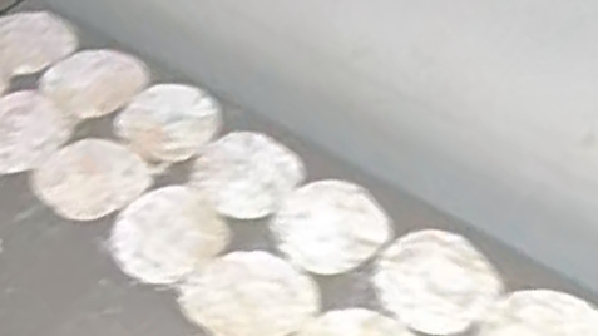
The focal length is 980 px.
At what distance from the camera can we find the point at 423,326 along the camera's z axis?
676mm

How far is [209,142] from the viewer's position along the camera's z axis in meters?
0.775

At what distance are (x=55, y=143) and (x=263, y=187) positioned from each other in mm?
175

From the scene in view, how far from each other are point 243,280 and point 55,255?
0.459 ft

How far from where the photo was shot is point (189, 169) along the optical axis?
759 millimetres

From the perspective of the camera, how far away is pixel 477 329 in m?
0.677

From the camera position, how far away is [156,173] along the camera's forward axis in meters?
0.754

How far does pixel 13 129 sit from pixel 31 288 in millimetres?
166

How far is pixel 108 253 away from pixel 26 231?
70 millimetres

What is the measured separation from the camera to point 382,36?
743 millimetres

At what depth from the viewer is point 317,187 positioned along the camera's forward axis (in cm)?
74.5

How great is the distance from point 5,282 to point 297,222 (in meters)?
0.217

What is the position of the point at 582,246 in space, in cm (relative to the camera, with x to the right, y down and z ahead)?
(19.1, 5.4, 69.6)

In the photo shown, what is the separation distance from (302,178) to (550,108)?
0.611ft

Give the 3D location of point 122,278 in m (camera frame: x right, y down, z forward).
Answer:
(-0.125, 0.079, 0.682)

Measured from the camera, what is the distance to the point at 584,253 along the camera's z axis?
2.287ft

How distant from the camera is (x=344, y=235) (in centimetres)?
71.7

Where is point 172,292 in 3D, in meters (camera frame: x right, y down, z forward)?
(-0.088, 0.087, 0.672)
